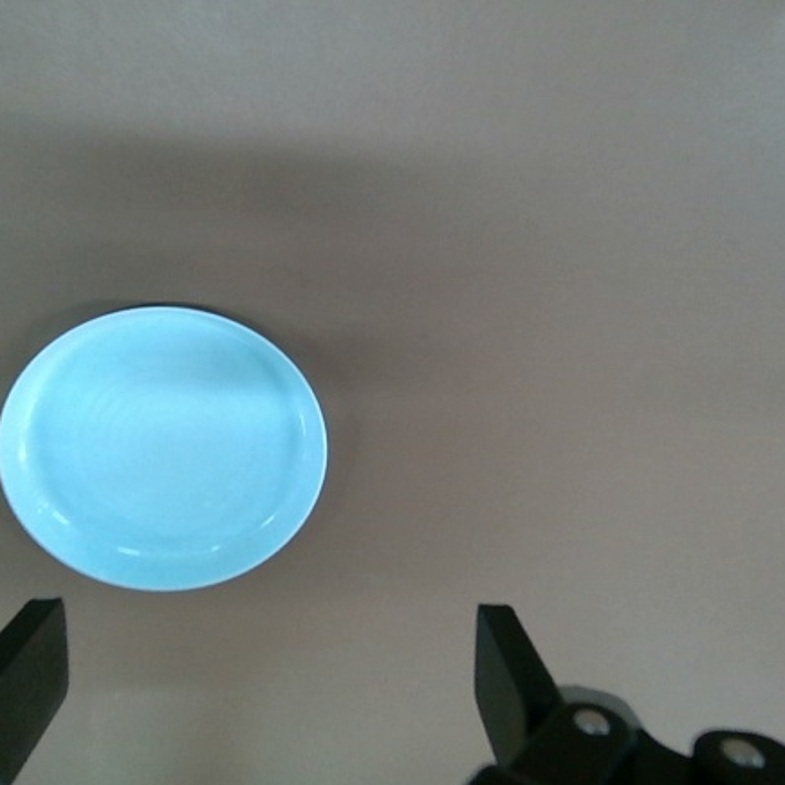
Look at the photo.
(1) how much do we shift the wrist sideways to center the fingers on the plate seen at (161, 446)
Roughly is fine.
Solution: 8 cm left
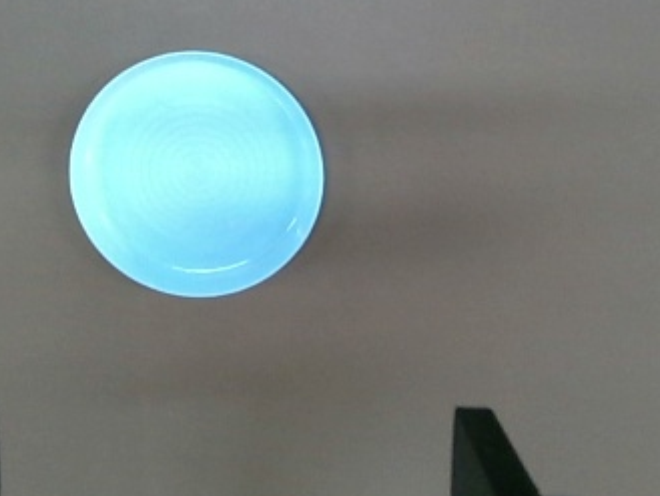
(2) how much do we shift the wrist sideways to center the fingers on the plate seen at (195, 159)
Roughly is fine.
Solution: 5 cm left
